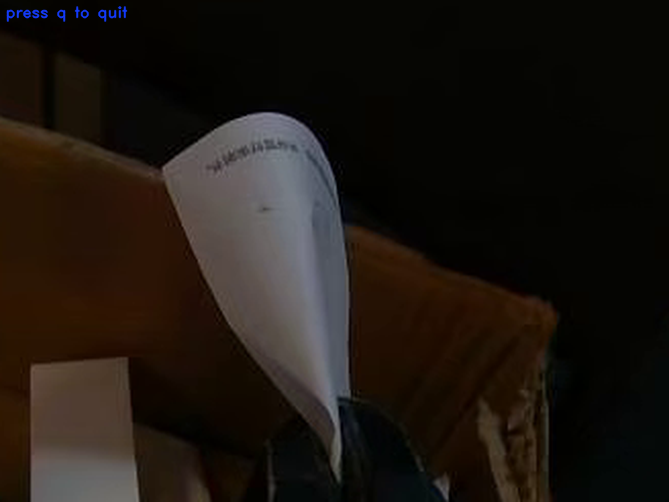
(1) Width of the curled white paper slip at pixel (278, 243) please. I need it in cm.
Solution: 1.6
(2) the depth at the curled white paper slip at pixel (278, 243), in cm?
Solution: 9.8
